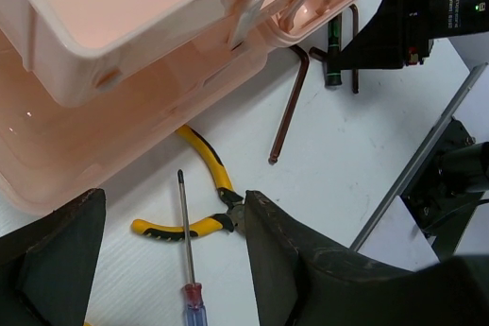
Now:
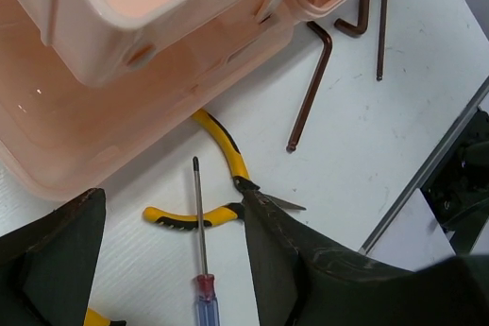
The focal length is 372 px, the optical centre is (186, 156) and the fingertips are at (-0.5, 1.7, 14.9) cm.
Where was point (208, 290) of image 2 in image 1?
[196, 299]
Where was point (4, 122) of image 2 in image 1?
out of view
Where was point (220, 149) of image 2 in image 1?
[204, 163]
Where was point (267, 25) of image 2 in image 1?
[238, 52]
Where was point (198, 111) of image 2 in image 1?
[184, 128]
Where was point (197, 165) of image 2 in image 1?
[182, 178]
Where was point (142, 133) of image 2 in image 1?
[127, 149]
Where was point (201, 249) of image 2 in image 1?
[188, 259]
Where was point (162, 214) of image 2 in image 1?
[150, 226]
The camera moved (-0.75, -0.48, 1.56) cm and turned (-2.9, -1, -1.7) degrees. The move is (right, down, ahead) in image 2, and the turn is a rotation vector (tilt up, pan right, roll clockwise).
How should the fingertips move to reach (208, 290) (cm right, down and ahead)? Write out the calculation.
Same point in image 1: (196, 299)
Lens distortion: small
Corrected for the turn = (196, 299) rotated by (2.9, 1, 1.7) degrees = (198, 278)
Shift in y = 278 - 290 = -12 px
Pixels from centre = 278 - 156 = 122 px
Depth = (focal length * move down - pixels from centre * move ahead) / shift = (372 * (-0.48) - 122 * 1.56) / (-12) = (-178.56 - 190.32) / (-12) = -368.88 / (-12) = 30.7 cm
Right of the camera = (x - centre x) * depth / focal length = (208 - 186) * 30.7 / 372 = 1.8 cm
Down from the camera = (y - centre y) * depth / focal length = (290 - 156) * 30.7 / 372 = 11.1 cm
From the fingertips = (right, down, depth) - fingertips = (1.8, 11.1, 30.7) - (-0.5, 1.7, 14.9) = (2.3, 9.4, 15.8) cm
If I closed now, would that point be between the fingertips? no
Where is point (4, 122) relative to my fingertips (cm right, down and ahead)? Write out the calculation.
Same point in image 1: out of view, so can't triangulate
Depth by eye ≈ 27.4 cm
Right of the camera = (x - centre x) * depth / focal length = (4 - 186) * 27.4 / 372 = -13.4 cm
Down from the camera = (y - centre y) * depth / focal length = (122 - 156) * 27.4 / 372 = -2.5 cm
From the fingertips = (right, down, depth) - fingertips = (-13.4, -2.5, 27.4) - (-0.5, 1.7, 14.9) = (-12.9, -4.2, 12.5) cm
If I closed now, would that point be between the fingertips? no
